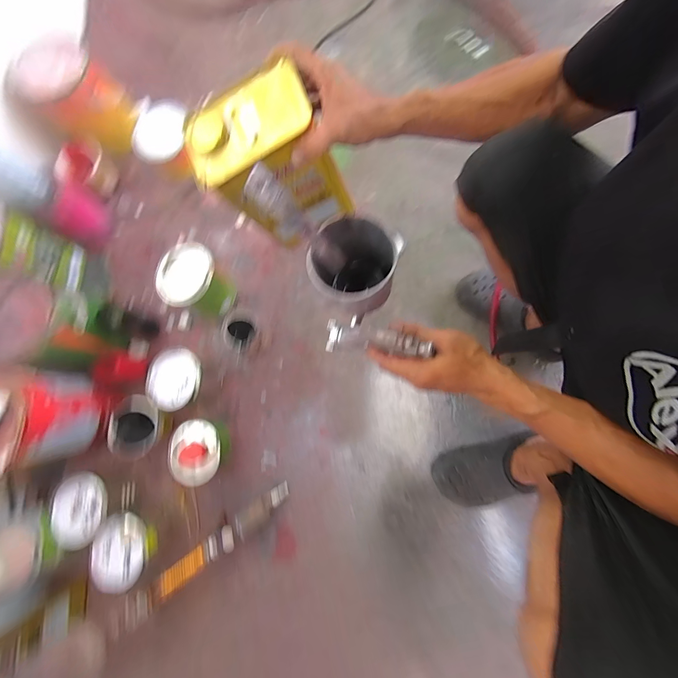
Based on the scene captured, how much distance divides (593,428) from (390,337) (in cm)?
22.0

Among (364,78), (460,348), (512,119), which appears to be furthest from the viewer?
(364,78)

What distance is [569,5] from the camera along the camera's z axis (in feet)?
2.793

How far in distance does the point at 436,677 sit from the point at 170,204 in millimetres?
1147

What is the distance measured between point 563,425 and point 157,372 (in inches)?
25.07

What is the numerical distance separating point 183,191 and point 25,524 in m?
0.765

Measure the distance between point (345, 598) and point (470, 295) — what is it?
0.659 m

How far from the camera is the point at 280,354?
693mm

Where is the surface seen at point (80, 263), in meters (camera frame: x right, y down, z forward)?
(-0.619, -0.181, 0.735)

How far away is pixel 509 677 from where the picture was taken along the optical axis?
56.6cm

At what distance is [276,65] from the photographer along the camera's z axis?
37.9 centimetres

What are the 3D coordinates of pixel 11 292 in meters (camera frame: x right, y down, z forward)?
(-0.562, -0.080, 0.526)

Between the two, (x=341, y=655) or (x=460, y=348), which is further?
(x=341, y=655)

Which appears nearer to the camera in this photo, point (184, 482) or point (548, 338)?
point (548, 338)

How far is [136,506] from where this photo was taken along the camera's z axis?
0.610 m

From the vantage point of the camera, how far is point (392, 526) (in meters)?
0.613

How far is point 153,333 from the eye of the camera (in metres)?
0.719

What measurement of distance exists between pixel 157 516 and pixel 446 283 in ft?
2.641

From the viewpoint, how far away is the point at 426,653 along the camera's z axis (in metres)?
0.557

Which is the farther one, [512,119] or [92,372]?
[92,372]

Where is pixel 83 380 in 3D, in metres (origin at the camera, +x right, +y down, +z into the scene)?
(-0.499, 0.081, 0.598)

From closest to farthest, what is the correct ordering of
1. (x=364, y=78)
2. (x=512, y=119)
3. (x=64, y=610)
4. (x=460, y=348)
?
(x=460, y=348) → (x=512, y=119) → (x=64, y=610) → (x=364, y=78)

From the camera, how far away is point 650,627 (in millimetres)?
251
